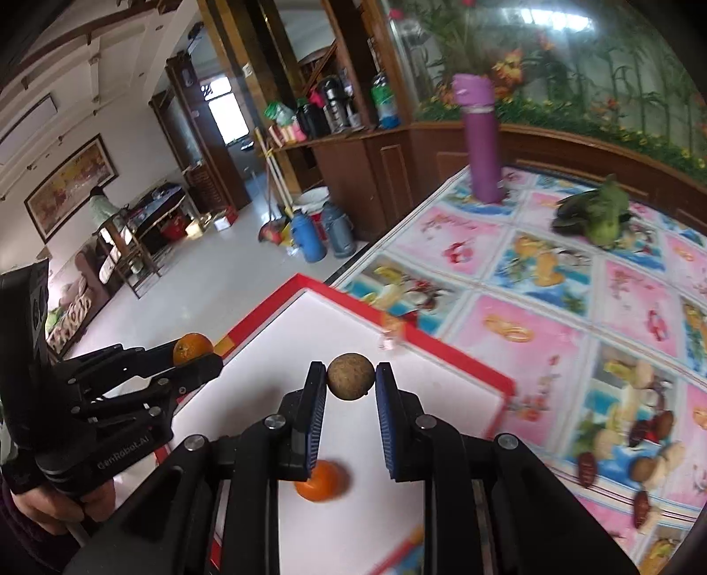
From the viewpoint of this photo, the brown fruit seen at 350,377 is 4.5 inches away.
A straight line from point 196,193 to point 370,200 would be 132.4 inches long.
Between the orange fruit seen at 321,482 and point 192,193, the distance is 176.0 inches.
